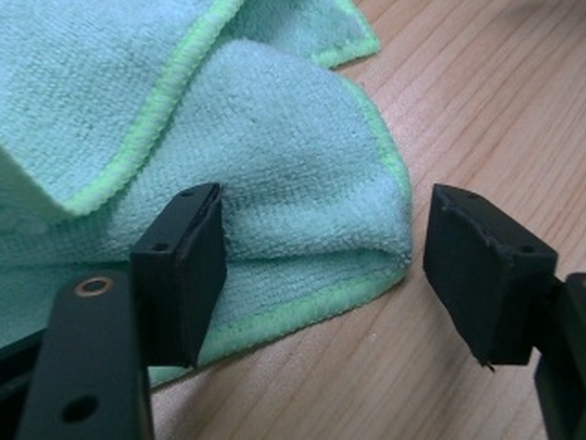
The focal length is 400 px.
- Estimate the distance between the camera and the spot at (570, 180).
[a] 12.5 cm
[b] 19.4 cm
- [a] 12.5 cm
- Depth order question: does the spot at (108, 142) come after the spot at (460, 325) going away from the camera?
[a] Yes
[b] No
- [a] Yes
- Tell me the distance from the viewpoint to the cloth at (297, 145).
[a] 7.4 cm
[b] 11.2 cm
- [b] 11.2 cm
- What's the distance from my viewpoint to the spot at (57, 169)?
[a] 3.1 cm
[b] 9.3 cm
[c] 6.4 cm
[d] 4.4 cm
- [b] 9.3 cm
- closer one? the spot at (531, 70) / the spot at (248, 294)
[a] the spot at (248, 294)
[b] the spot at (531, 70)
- [a] the spot at (248, 294)
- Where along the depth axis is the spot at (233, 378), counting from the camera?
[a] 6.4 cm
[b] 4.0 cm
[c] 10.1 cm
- [c] 10.1 cm
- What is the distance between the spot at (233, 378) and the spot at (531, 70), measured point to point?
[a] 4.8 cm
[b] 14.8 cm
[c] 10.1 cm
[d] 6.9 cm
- [b] 14.8 cm
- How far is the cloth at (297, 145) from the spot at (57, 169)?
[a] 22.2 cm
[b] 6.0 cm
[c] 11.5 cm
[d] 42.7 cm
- [b] 6.0 cm
